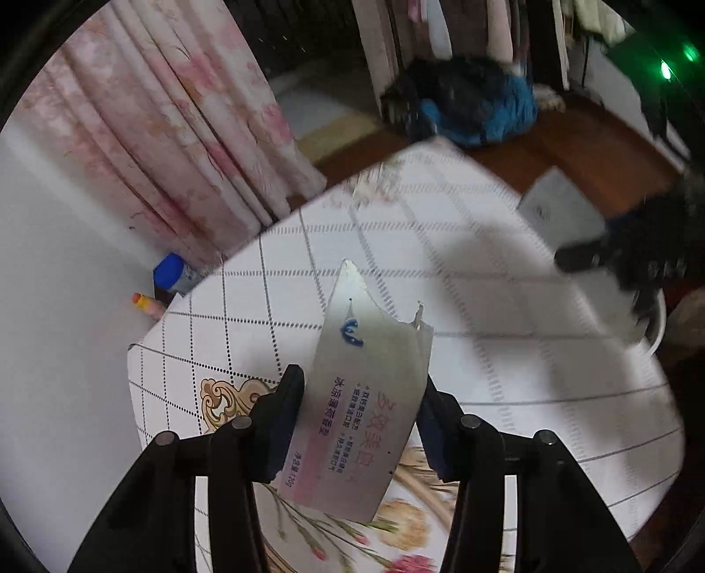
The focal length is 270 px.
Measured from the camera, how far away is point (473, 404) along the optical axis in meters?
0.178

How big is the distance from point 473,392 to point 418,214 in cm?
17.8

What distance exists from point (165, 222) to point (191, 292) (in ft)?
1.793

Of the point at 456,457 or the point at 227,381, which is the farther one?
the point at 227,381

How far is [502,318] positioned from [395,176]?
199 millimetres

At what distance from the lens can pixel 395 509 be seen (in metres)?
0.157

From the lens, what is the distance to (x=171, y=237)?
685mm

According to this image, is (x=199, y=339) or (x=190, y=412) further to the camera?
(x=199, y=339)

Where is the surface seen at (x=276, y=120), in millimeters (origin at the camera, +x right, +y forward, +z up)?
(-248, 687, 556)

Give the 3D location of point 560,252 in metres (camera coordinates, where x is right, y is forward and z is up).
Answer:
(0.117, 0.121, 0.027)

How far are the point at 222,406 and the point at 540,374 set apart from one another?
0.284 meters

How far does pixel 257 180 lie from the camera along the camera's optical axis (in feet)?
2.603

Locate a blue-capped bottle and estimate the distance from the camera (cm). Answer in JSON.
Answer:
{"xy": [170, 273], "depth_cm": 74.7}

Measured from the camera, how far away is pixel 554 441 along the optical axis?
0.197 ft

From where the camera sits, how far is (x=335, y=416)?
0.101 metres

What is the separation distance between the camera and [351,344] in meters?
0.109

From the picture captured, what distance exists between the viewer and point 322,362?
0.108 meters

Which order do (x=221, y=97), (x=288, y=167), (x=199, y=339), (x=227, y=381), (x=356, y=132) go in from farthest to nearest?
(x=356, y=132)
(x=288, y=167)
(x=221, y=97)
(x=199, y=339)
(x=227, y=381)
